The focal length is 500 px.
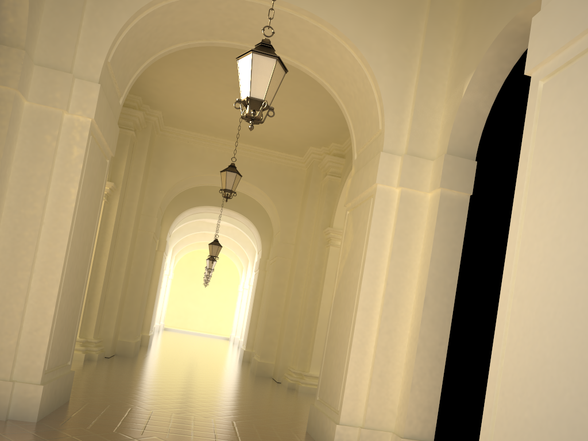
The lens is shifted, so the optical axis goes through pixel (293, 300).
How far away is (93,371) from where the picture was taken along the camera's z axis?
1024 centimetres

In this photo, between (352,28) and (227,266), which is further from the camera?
(227,266)

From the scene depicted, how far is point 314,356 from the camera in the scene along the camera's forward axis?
12.9m

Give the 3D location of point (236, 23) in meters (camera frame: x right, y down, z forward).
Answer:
(-0.80, -3.88, 7.04)

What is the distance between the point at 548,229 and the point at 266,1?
17.2 feet

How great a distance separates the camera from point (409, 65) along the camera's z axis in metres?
6.71

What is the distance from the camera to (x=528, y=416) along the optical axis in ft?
9.71

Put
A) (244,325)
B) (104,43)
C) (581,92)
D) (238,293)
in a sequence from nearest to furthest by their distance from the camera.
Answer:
1. (581,92)
2. (104,43)
3. (244,325)
4. (238,293)

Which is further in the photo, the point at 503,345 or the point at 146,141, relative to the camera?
the point at 146,141

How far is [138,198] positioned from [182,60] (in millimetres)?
4127

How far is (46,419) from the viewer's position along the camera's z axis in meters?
5.91

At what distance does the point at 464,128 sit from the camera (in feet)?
20.8

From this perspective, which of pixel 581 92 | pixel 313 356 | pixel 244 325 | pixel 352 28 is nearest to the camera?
pixel 581 92

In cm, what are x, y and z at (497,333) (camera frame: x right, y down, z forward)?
(138, 22, 341)

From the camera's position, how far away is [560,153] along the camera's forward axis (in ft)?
10.1

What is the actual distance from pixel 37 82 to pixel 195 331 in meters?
33.2

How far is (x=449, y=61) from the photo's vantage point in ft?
22.0

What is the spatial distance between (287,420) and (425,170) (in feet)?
14.8

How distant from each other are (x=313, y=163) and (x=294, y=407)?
740cm

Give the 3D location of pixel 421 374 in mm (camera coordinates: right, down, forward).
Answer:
(1579, 914, 6215)

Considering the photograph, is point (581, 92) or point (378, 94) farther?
point (378, 94)

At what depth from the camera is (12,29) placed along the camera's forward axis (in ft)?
17.8

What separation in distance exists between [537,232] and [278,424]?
560cm
